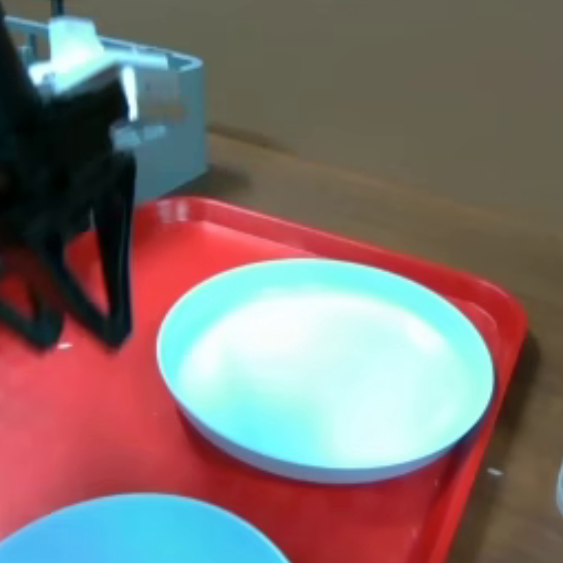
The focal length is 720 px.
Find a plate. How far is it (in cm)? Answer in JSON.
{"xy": [325, 363], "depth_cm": 41.1}
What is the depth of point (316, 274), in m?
0.48
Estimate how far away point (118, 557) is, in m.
0.26
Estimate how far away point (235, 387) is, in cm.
38.6
